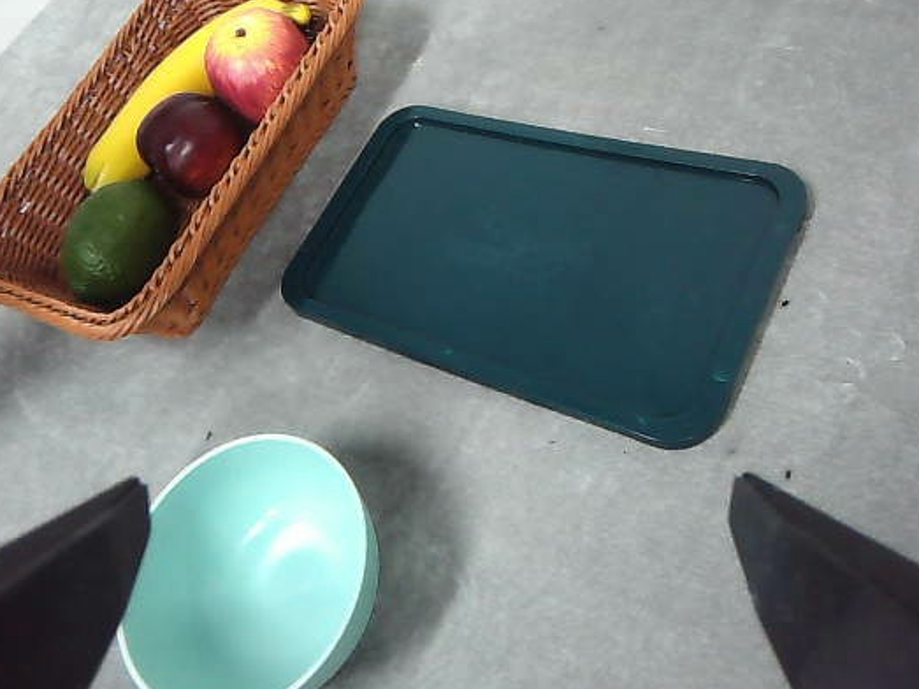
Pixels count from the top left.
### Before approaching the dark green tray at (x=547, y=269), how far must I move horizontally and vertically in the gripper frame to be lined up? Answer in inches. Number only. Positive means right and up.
[2.3, -2.4]

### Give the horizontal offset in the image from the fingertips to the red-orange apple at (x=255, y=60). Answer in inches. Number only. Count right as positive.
-4.5

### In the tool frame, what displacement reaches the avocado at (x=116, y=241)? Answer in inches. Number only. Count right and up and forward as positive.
[-7.5, -2.4, 13.8]

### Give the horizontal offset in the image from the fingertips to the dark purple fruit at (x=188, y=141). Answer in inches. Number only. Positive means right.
-6.1

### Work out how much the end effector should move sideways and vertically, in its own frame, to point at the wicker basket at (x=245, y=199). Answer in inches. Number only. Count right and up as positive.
[-4.7, -1.6]

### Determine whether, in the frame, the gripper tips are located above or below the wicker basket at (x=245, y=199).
below

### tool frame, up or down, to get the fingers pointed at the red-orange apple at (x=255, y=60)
up

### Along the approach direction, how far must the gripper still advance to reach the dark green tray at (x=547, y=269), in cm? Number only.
30.2

